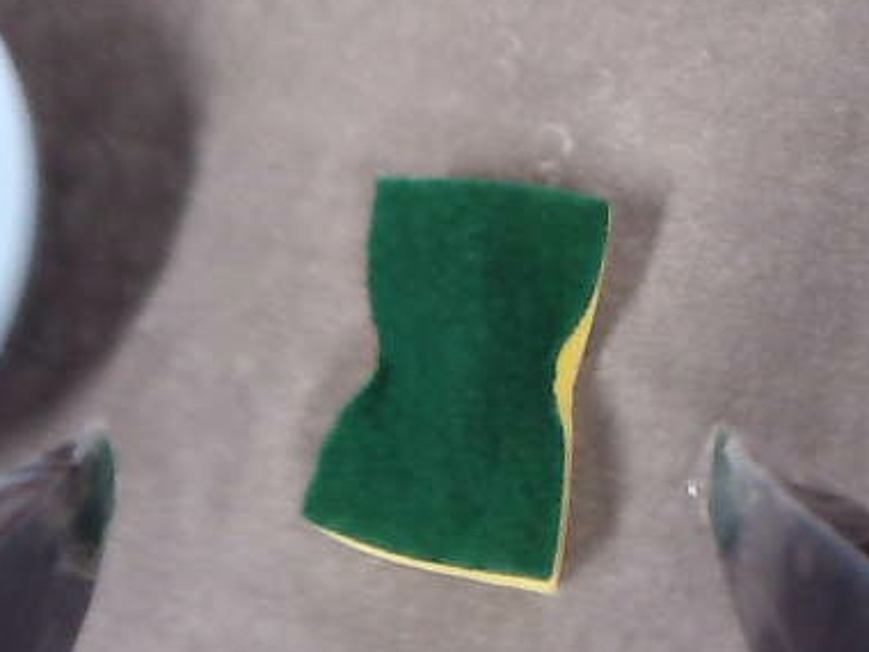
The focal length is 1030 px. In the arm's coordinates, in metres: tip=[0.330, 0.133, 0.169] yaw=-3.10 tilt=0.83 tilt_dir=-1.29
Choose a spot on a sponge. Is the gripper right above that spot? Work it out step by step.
Sponge: pixel (449, 456)
Spot straight below the gripper: (541, 582)
Gap right in the picture ~ -0.021 m
Gap up in the picture ~ 0.030 m
Picture right, in the arm's axes = (cos(yaw), sin(yaw)) = (cos(-3.10), sin(-3.10)) = (-0.999, -0.042)
Picture up, in the arm's axes = (-sin(yaw), cos(yaw)) = (0.042, -0.999)
Move = gap right * picture right + gap up * picture up = -0.021 * (-0.999, -0.042) + 0.030 * (0.042, -0.999) = (0.022, -0.029) m
New position = tip + move = (0.330, 0.133) + (0.022, -0.029) = (0.352, 0.104) m
Length of the move = sqrt(0.022**2 + (-0.029)**2) = 0.036 m
Lined up (within 0.02 m)? 0.036 >= 0.02, so no
